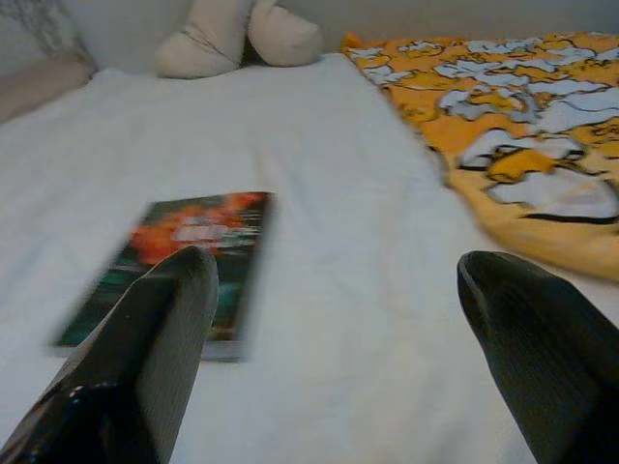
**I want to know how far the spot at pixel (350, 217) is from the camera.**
Maybe 41.9 centimeters.

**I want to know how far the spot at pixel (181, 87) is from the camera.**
Maybe 98.8 centimeters.

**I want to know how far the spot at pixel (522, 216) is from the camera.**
Maybe 34.7 centimeters.

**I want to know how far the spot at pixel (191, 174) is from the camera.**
Maybe 54.4 centimeters.

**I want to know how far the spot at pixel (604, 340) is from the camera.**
Maybe 6.1 centimeters.

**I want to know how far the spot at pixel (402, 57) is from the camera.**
Maybe 105.1 centimeters.

